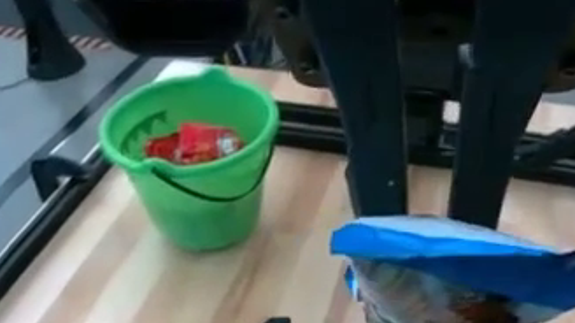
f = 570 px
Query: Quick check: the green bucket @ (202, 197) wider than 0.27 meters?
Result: Nope
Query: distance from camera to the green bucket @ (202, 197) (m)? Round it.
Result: 0.51
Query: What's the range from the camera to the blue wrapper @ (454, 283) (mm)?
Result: 76
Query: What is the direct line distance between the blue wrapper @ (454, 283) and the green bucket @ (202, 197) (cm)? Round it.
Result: 45
